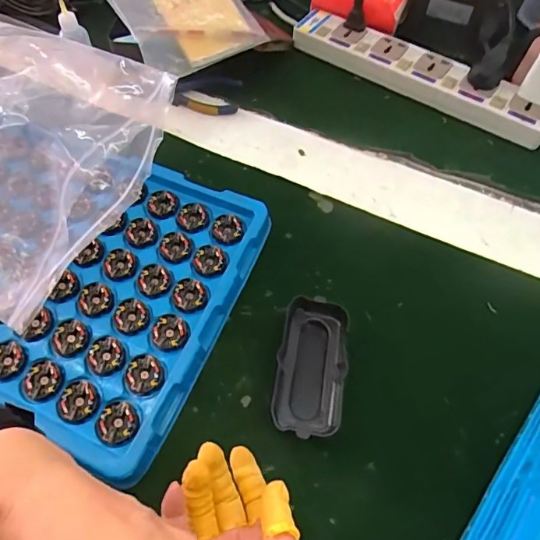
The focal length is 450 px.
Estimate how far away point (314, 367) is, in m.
0.365
